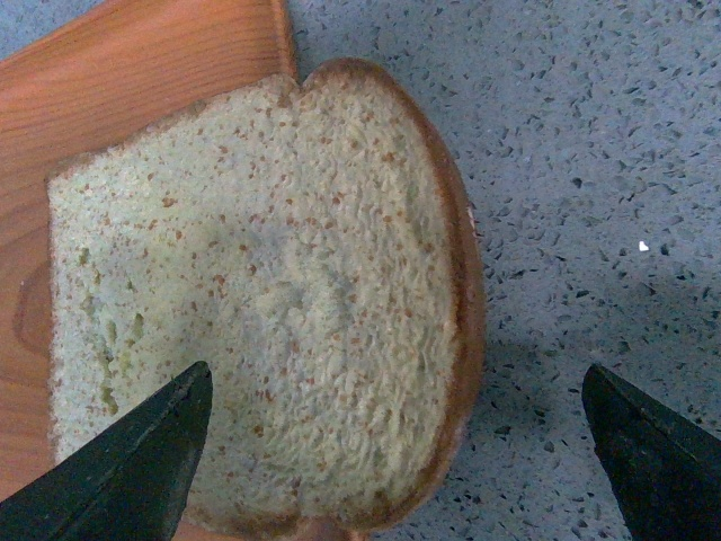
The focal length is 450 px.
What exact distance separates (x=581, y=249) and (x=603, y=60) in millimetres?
50

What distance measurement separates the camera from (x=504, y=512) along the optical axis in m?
0.113

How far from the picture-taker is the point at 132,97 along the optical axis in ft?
0.564

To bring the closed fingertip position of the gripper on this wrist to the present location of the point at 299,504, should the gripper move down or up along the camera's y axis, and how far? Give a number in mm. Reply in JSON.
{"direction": "down", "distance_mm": 29}

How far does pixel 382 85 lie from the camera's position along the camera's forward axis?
9.9cm

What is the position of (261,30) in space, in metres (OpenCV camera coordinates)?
(-0.034, -0.084, 0.153)

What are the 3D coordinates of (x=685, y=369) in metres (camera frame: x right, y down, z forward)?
(0.075, 0.021, 0.102)

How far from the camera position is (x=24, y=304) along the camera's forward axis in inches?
7.16

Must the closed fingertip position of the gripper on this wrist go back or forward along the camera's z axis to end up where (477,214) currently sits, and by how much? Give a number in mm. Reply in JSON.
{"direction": "forward", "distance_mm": 22}

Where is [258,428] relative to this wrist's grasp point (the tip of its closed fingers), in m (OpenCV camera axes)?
(-0.032, 0.014, 0.006)

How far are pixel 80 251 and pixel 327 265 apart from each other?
96 mm

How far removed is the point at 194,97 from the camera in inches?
6.32

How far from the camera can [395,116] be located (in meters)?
0.096

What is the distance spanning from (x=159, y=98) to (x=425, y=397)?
0.488 feet

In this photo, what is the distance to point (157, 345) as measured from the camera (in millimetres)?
125

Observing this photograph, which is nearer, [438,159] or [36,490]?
[36,490]

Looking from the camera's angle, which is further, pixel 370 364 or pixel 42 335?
pixel 42 335

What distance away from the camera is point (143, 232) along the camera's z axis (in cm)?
13.1

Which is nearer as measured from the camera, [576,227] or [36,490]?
[36,490]

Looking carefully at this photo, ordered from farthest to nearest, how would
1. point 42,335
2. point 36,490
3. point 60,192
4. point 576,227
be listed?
point 42,335, point 60,192, point 576,227, point 36,490

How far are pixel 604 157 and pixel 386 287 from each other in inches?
2.65

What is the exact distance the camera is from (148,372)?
4.96 inches

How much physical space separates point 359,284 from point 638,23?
3.87 inches

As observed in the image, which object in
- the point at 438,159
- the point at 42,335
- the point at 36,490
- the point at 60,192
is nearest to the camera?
the point at 36,490

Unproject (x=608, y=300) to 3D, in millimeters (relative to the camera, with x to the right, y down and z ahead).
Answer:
(61, 6, 109)

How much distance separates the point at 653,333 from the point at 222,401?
106 millimetres

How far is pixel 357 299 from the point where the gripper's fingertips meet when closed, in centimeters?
2.0
